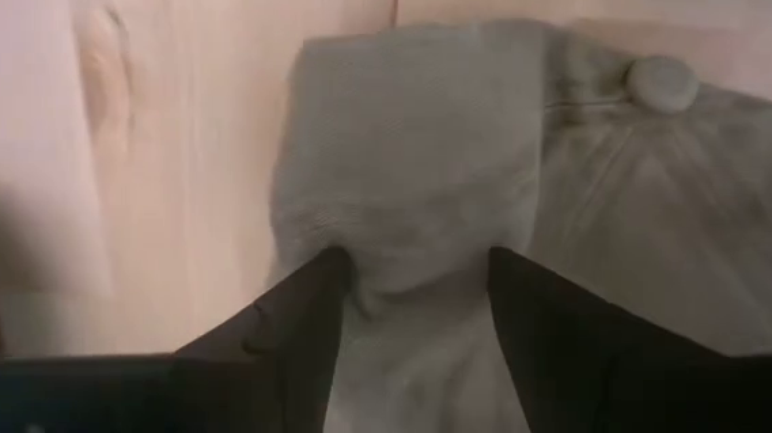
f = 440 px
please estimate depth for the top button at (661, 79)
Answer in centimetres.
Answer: 11.5
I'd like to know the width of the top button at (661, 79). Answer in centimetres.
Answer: 1.8
